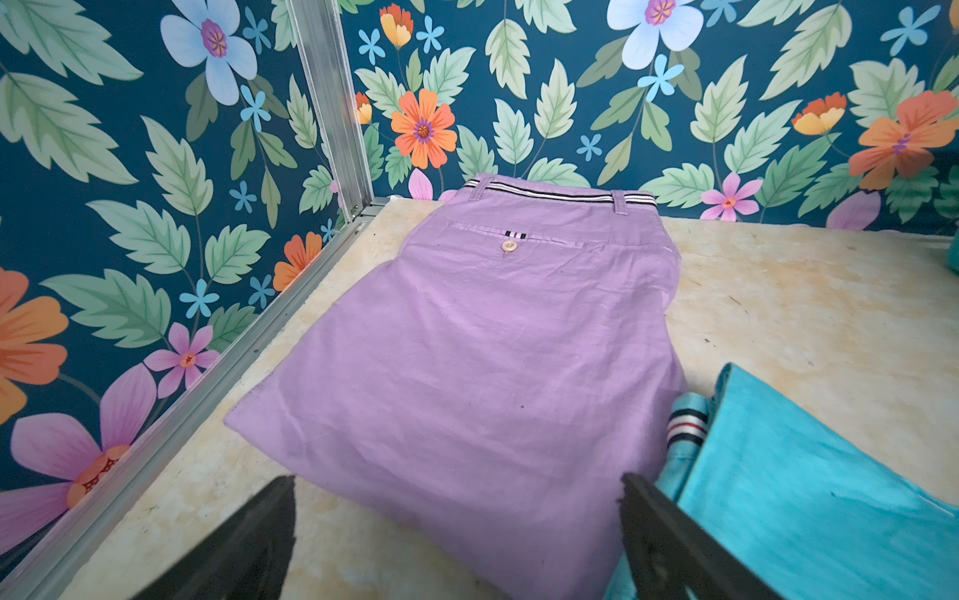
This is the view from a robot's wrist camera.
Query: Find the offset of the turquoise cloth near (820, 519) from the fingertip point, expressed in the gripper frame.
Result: 15.0 centimetres to the right, then 5.5 centimetres down, then 2.5 centimetres forward.
